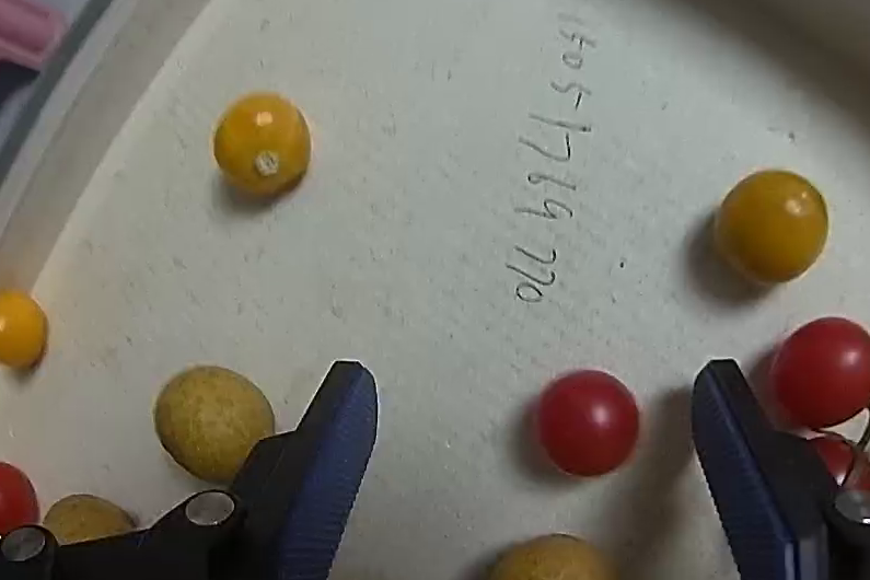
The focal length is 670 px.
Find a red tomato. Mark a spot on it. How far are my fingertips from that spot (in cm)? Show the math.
Where the fingertips would meet: pixel (538, 392), depth ≈ 12.9 cm
Red tomato: pixel (588, 415), depth ≈ 11.7 cm
Forward = object depth - fingertip depth = 11.7 - 12.9 = -1.2 cm
Right of the fingertips ≈ 0.9 cm
Down from the fingertips ≈ 0.1 cm
Total distance = sqrt(forward^2 + right^2 + down^2) = sqrt((-1.2)^2 + 0.9^2 + 0.1^2) = 1.5 cm
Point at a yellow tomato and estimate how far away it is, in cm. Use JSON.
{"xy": [259, 138], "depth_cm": 13.5}
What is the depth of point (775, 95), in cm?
13.7
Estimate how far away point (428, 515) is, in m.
0.13
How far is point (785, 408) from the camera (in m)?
0.12
